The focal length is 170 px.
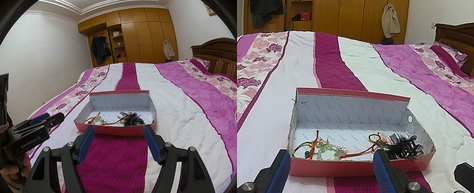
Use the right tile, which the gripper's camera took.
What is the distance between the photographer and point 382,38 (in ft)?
8.828

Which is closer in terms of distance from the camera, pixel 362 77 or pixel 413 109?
pixel 413 109

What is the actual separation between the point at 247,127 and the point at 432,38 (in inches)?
92.54

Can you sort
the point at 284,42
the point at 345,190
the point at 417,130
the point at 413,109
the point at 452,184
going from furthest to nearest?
the point at 284,42
the point at 413,109
the point at 417,130
the point at 452,184
the point at 345,190

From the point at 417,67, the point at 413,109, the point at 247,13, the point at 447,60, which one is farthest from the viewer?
the point at 247,13

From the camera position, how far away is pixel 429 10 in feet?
6.698

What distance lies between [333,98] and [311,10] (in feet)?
9.230

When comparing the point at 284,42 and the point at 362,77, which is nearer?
the point at 362,77

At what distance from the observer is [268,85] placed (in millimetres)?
529

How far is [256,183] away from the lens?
0.066 metres

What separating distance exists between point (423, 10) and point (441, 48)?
104.4 cm

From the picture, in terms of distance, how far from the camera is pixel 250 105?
15.17 inches

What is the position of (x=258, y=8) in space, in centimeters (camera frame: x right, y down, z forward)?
(-159.7, -160.5, 227.9)

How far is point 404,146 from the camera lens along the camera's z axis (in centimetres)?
28.2

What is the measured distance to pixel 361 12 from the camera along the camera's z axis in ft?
8.037

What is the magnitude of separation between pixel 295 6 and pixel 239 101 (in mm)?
2811

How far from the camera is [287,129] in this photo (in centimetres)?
33.4

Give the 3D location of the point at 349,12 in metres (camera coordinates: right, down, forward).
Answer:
(-0.058, -1.318, 2.412)

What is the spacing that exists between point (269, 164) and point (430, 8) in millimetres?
2580

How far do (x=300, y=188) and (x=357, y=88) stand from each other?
0.453 metres

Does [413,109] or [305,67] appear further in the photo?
[305,67]

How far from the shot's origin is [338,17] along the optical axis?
2.413 meters

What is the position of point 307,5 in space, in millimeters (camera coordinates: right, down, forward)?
(-777, -1625, 2577)
